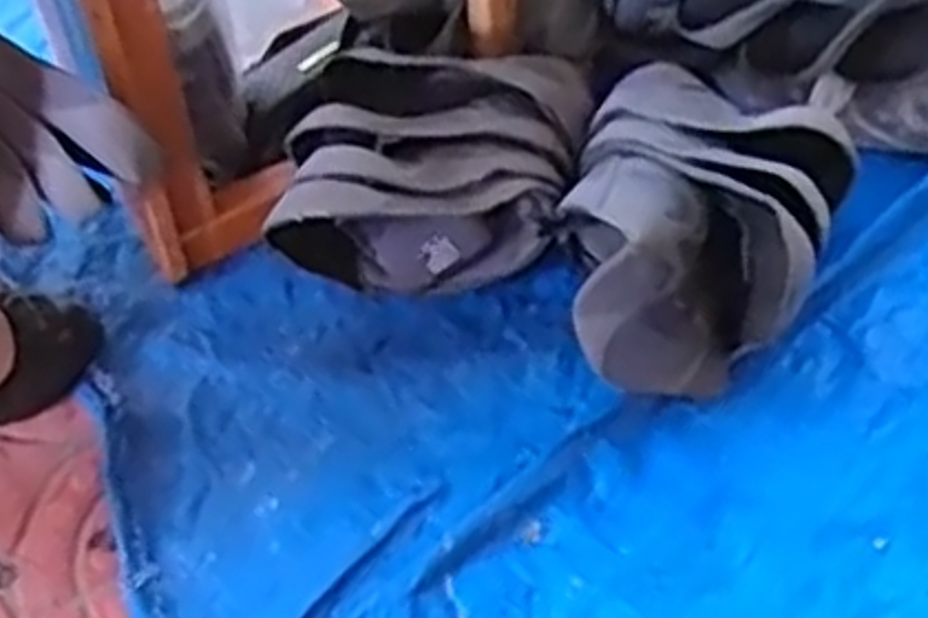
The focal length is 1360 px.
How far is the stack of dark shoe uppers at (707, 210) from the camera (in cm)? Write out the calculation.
Opposite edges: (732, 103), (621, 390)
True size ≈ 20.9 cm
Apparent size = √((732 − 621)² + (390 − 103)²) = 308 px
Distance from the camera = focal length × true size ÷ apparent size = 1360 × 20.9 ÷ 308 = 92.3 cm
